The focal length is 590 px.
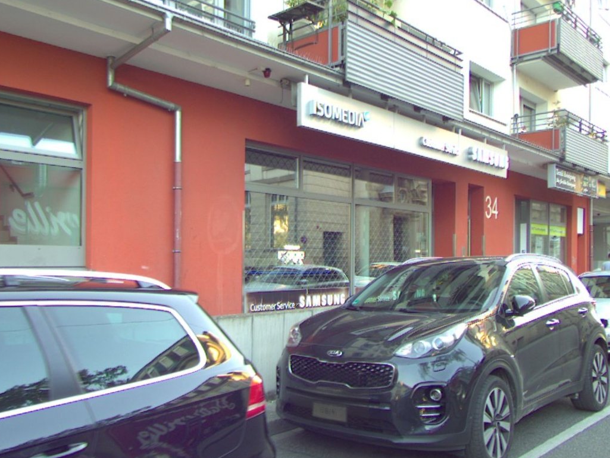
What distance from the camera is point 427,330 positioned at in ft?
15.3

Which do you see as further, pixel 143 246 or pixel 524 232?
pixel 524 232

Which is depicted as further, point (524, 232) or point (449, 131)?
point (524, 232)

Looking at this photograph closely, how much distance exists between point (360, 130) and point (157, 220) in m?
3.60

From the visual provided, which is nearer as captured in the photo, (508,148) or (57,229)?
(57,229)

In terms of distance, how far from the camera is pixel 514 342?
5.14m

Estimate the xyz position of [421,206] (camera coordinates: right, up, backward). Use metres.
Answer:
(2.57, 0.49, -13.99)

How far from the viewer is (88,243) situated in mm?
7268

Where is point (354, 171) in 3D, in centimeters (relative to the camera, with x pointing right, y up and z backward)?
(95, 109, -1203)

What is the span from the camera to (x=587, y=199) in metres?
23.0

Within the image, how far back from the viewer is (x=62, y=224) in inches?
298

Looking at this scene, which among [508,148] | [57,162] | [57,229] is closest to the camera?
[57,162]

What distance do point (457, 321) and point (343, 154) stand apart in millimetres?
7081

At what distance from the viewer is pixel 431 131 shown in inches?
459

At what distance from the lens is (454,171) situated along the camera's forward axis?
49.5 ft

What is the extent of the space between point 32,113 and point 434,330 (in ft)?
18.0

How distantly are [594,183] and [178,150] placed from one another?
50.1 ft

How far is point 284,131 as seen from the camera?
10121 mm

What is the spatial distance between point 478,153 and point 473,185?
3.67 m

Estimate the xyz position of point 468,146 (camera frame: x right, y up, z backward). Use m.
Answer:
(3.24, 1.60, -12.78)

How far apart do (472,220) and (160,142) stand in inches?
389

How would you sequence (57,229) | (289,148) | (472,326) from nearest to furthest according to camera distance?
(472,326) < (57,229) < (289,148)

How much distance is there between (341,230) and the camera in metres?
40.3
